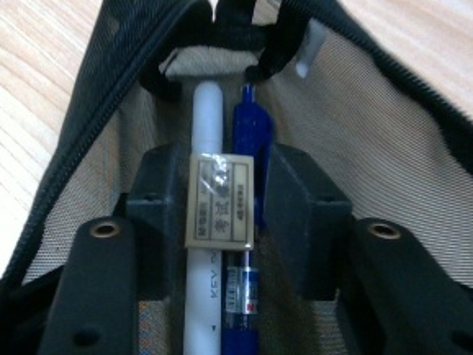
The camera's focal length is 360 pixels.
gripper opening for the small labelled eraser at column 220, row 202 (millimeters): 18
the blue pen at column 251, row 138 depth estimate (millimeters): 127
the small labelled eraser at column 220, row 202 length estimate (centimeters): 3
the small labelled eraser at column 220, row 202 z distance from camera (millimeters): 98
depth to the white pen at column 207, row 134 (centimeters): 12
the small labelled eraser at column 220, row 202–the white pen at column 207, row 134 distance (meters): 0.03
